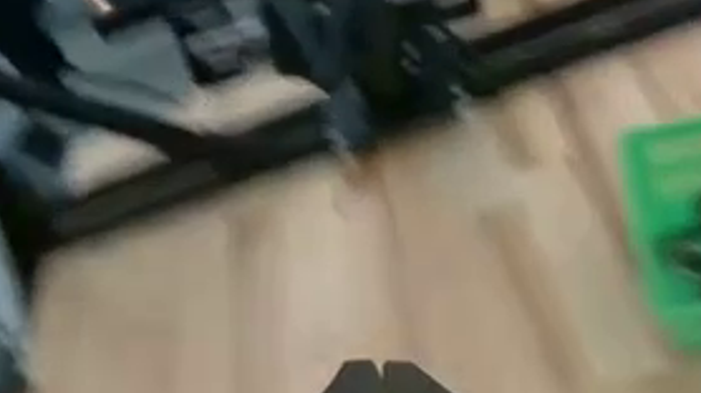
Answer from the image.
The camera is 42.1 centimeters above the table.
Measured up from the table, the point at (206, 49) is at 19.7 centimeters.
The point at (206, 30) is 20.6 centimeters above the table.
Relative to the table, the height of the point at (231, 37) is 19.9 centimeters.
